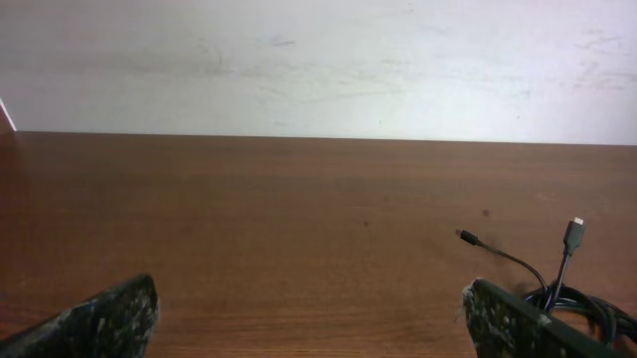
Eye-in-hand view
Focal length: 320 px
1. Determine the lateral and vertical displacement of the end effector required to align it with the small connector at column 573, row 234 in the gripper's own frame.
right 24.0 cm and down 10.6 cm
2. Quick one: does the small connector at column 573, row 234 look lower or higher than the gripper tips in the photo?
higher
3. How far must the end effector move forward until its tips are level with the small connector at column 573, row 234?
17.8 cm
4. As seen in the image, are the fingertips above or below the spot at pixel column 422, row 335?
above
